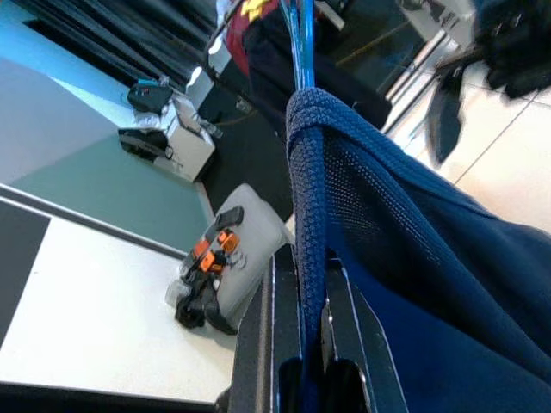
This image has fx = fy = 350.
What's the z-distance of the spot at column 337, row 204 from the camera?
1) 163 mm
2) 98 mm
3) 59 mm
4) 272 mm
2
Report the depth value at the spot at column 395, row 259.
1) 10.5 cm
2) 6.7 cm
1
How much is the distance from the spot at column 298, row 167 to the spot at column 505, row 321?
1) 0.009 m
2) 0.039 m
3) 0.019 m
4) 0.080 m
4
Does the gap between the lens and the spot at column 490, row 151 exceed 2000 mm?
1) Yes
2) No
2
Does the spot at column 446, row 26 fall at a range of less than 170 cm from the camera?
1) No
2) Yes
2
